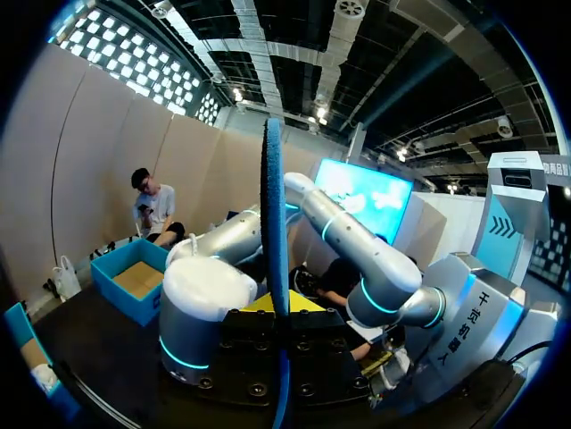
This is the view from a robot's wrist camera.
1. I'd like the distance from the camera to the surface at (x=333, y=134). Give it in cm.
712.2cm
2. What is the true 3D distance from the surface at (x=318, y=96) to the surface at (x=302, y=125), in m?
2.401m
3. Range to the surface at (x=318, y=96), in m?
4.875m
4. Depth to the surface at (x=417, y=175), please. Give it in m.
6.500m
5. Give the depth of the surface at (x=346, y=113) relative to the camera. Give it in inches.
236.4in
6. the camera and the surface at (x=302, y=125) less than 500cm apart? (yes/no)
no
